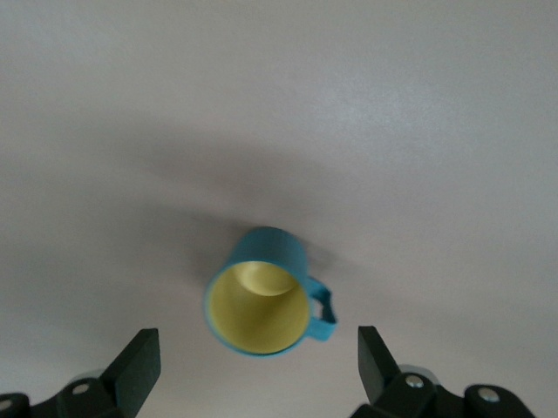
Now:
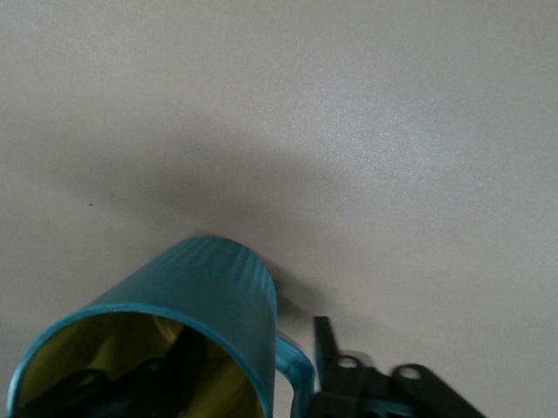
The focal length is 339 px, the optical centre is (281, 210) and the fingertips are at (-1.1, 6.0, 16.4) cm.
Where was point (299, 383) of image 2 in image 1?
[323, 301]
